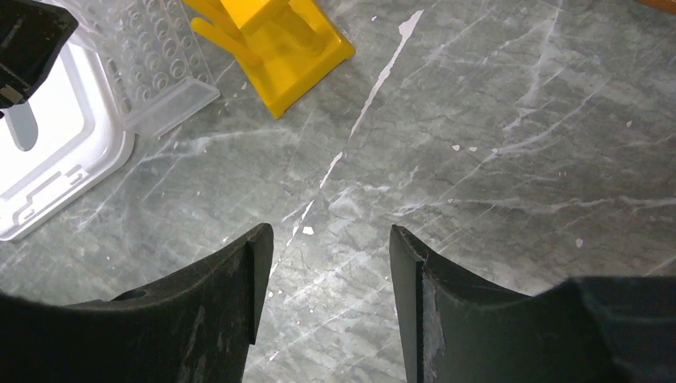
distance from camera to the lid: 320 mm
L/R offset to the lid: left: 255 mm
